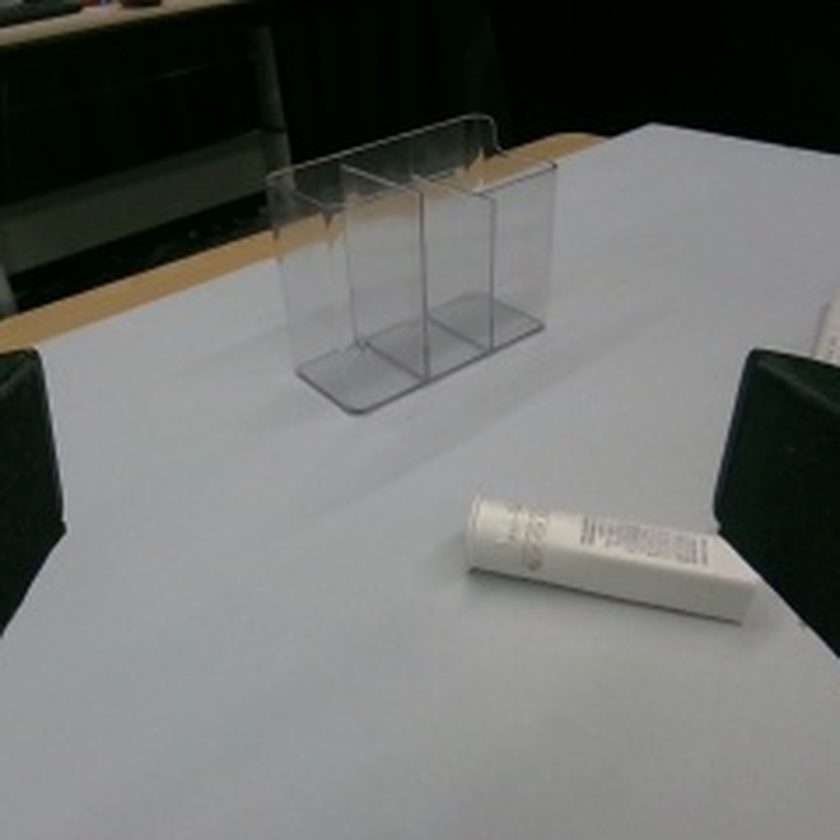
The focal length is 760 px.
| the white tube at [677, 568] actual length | 0.09 m |
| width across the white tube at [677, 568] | 0.02 m |
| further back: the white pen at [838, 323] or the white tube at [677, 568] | the white pen |
